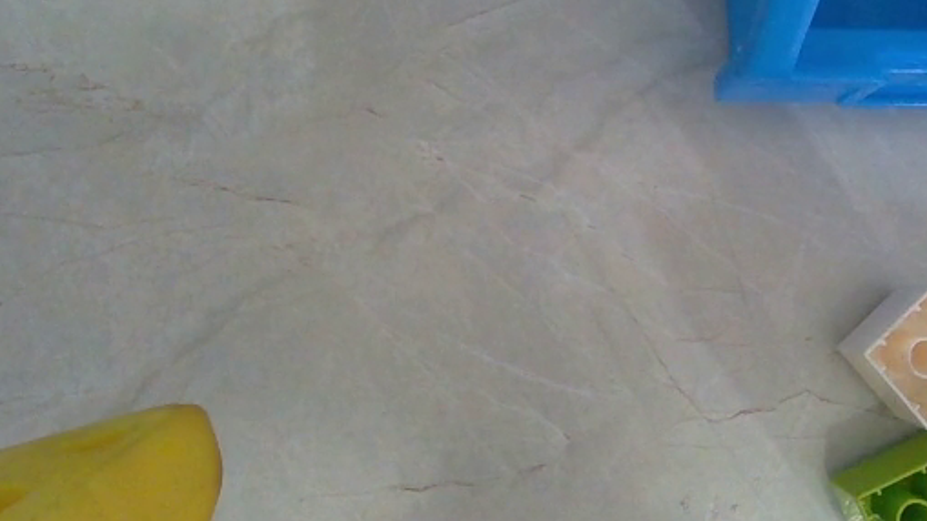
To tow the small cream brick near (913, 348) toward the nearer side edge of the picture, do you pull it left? no
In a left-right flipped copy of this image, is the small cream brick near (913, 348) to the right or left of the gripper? left
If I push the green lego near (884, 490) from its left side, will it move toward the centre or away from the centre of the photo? away from the centre
